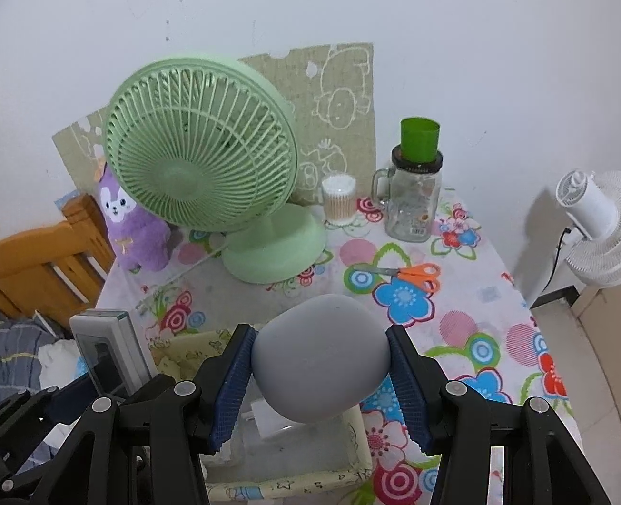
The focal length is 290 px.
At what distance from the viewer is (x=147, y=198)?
290 millimetres

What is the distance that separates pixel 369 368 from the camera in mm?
102

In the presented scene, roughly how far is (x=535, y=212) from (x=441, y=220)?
409 millimetres

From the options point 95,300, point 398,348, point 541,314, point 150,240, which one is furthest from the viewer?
point 541,314

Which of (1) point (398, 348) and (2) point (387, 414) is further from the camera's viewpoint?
(2) point (387, 414)

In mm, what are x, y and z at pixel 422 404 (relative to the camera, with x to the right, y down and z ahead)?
(31, 42, 69)

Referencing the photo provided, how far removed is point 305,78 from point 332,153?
0.467 ft

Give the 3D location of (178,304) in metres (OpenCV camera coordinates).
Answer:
(-0.205, 0.081, 0.419)

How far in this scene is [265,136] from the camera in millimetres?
237

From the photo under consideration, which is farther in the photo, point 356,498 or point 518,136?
point 518,136

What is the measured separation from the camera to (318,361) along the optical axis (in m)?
0.102

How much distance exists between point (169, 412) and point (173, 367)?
254 mm

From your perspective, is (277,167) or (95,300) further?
(95,300)

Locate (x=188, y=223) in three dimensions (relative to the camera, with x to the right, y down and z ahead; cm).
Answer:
(-13.6, -3.2, 30.5)

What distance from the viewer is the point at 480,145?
481 millimetres

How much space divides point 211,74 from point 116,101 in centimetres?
10.4

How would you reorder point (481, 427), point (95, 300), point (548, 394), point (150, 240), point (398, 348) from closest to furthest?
1. point (481, 427)
2. point (398, 348)
3. point (548, 394)
4. point (150, 240)
5. point (95, 300)

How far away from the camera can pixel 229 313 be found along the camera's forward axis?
0.397 m

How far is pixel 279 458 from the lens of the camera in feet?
0.815

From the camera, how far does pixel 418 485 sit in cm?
21.0

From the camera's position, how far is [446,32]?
13.02 inches

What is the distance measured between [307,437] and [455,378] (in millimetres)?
180

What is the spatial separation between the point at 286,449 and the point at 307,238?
30.4cm
